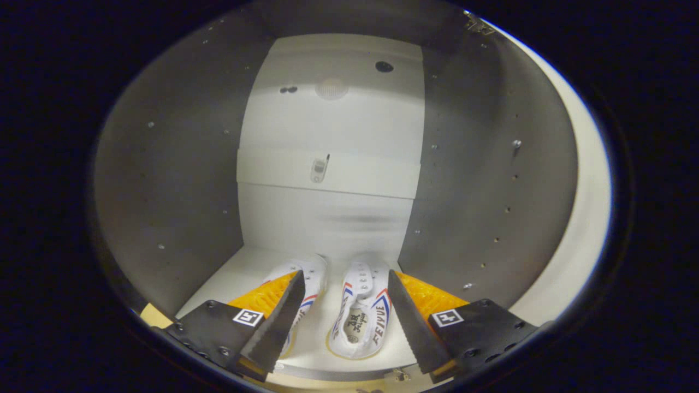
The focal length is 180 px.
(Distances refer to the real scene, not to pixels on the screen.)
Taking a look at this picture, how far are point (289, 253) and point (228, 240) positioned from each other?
0.428ft

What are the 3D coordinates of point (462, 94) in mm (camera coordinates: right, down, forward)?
(137, -158, 153)

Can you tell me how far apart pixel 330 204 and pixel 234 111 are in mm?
275

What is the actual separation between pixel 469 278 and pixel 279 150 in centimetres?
34.5

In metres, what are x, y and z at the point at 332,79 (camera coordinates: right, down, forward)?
(-0.041, -0.268, 0.259)

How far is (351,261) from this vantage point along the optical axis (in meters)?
0.326

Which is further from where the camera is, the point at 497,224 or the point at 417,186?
the point at 417,186

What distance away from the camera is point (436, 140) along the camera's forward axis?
23.9 cm

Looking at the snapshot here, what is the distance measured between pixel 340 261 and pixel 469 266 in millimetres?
247

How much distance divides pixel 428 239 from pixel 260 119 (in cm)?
37.2

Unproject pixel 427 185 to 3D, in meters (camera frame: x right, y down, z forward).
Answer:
(0.116, -0.032, 0.264)

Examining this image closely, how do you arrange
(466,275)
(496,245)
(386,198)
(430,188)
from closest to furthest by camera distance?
(496,245) → (466,275) → (430,188) → (386,198)

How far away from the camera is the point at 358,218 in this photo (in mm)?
321

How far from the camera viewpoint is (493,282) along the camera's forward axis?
10.0 centimetres

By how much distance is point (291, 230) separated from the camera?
325 mm

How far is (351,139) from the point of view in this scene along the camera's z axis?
28.8cm

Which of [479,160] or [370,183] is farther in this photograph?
[370,183]

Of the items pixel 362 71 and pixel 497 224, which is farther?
pixel 362 71

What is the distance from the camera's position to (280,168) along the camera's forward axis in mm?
291

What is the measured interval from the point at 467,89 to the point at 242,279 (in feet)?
1.479

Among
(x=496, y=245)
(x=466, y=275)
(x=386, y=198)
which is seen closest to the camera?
(x=496, y=245)

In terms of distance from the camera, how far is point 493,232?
117mm

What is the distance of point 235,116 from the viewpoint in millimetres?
237
